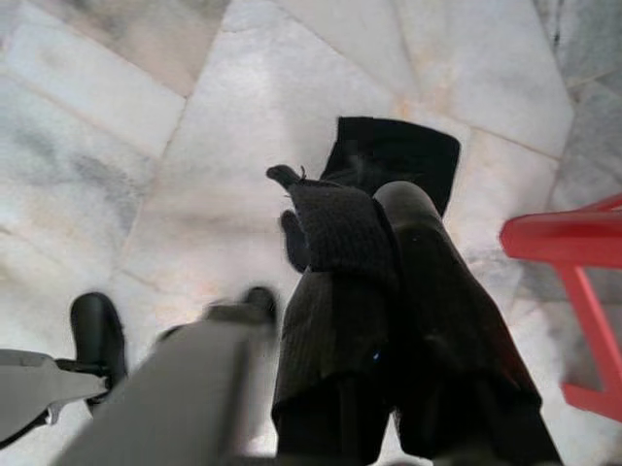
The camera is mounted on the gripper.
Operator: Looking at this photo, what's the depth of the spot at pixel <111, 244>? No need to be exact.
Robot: 63 cm
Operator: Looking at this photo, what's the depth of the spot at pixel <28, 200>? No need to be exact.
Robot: 62 cm
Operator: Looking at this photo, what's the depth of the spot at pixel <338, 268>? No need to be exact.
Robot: 6 cm
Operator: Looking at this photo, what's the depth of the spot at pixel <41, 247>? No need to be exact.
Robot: 62 cm
